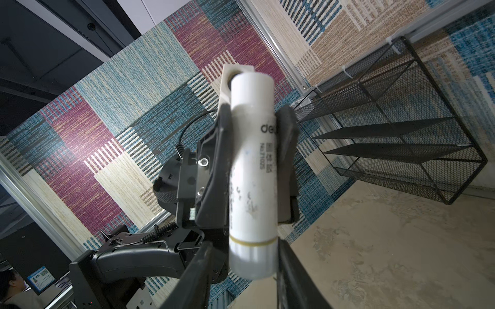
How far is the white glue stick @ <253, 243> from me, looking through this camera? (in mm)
80 millimeters.
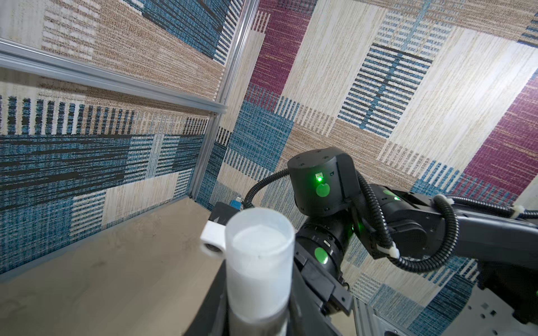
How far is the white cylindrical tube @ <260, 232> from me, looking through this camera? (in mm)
65 millimeters.
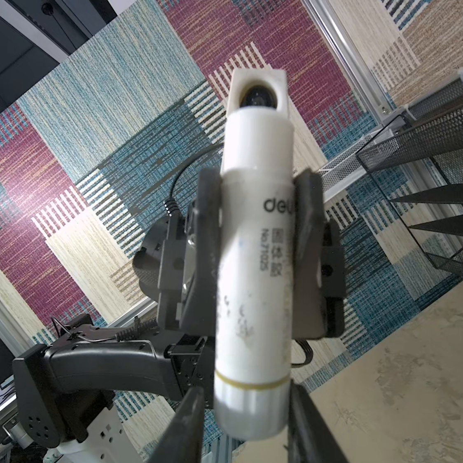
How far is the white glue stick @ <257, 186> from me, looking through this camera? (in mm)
80 millimeters.
